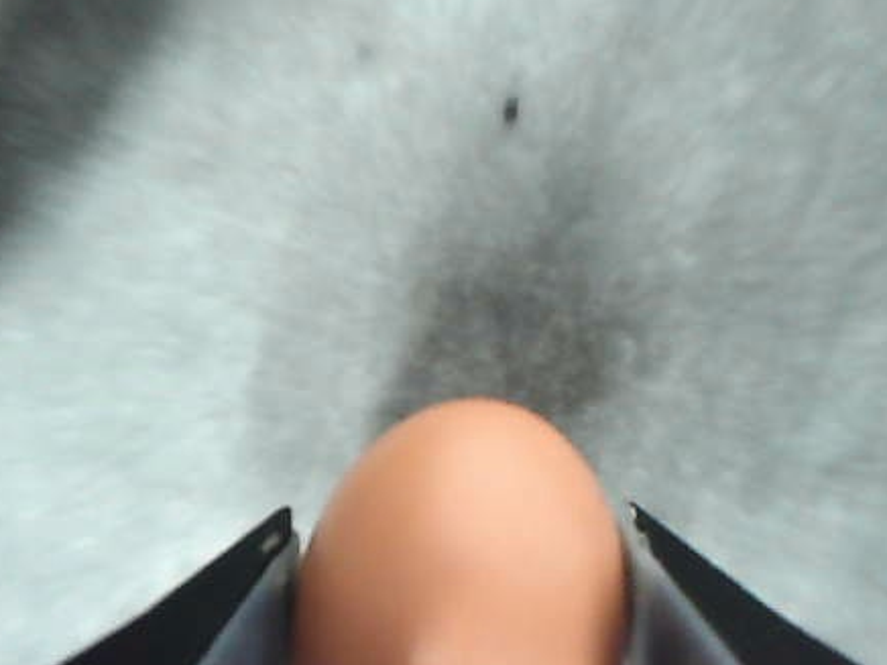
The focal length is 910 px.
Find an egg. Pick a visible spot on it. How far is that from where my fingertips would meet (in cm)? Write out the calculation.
Where the fingertips would meet: at (456, 531), depth: about 13.4 cm
Egg: at (462, 613), depth: about 9.6 cm
Ahead = object depth - fingertip depth = 9.6 - 13.4 = -3.8 cm
Right of the fingertips: about 0.1 cm
Down from the fingertips: about 0.1 cm
Straight-line distance = sqrt(ahead^2 + right^2 + down^2) = sqrt((-3.8)^2 + 0.1^2 + 0.1^2) = 3.8 cm
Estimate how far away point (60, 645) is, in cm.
16.2
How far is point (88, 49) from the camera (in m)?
0.148
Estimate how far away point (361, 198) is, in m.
0.147
